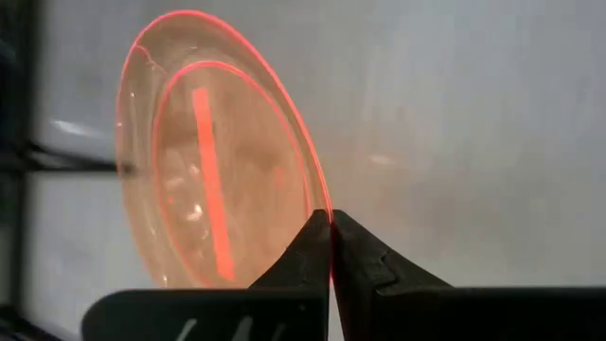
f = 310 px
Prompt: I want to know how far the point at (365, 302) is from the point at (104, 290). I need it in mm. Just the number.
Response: 379

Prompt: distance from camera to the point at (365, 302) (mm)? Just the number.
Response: 67

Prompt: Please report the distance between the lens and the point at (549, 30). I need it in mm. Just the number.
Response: 181

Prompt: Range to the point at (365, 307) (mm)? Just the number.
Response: 66

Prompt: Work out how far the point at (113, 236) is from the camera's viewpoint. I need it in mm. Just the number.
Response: 335

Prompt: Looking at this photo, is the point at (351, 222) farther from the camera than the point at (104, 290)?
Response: nope

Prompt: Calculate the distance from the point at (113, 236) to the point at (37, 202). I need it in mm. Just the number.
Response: 145

